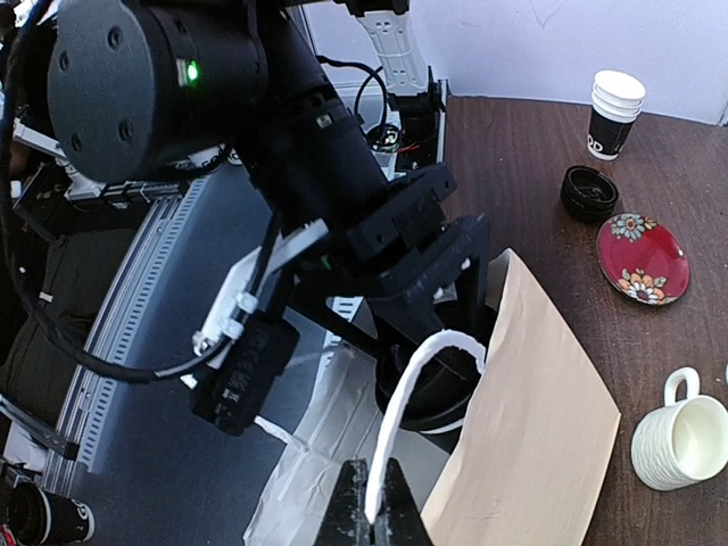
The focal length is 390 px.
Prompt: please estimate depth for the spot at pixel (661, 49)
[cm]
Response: Its depth is about 56.5 cm.

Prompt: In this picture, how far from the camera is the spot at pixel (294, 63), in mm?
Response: 145 mm.

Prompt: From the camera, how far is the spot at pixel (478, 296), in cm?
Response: That's 17.4 cm.

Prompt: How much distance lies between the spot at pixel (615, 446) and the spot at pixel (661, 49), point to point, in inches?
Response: About 30.9 in apart.

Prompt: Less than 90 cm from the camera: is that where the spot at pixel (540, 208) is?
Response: Yes.

